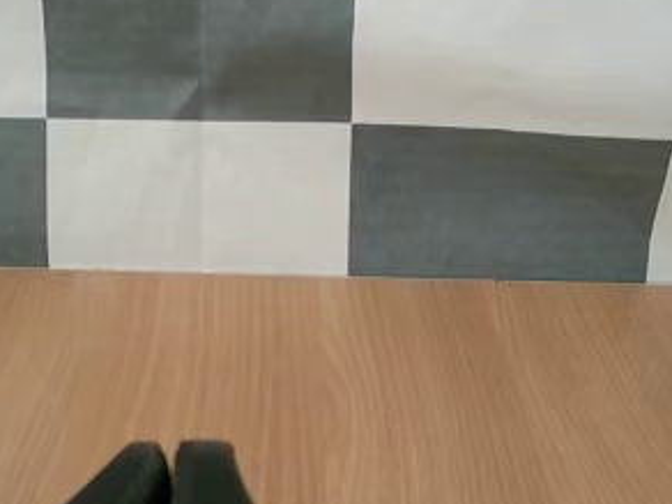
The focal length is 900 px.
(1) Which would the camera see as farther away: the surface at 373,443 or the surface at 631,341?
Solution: the surface at 631,341
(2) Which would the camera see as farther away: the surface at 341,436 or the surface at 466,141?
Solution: the surface at 466,141
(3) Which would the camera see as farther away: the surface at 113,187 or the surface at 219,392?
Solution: the surface at 113,187
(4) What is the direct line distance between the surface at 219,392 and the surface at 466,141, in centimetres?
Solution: approx. 17.7 centimeters
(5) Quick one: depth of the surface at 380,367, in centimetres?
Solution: approx. 40.1 centimeters
